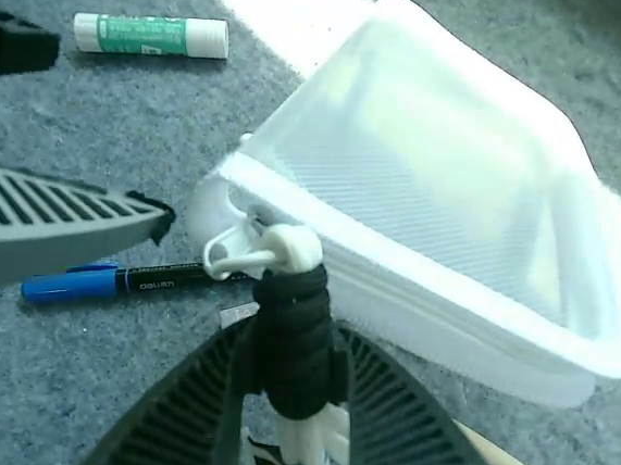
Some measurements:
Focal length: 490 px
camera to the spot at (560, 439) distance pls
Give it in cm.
About 21.7 centimetres.
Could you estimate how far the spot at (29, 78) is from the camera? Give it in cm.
About 27.1 centimetres.
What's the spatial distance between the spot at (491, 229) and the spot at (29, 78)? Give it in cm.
About 25.8 centimetres.
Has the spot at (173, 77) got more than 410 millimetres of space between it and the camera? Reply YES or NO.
NO.
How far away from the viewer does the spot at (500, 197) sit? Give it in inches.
About 10.2 inches.
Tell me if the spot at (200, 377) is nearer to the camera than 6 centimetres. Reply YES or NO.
NO.
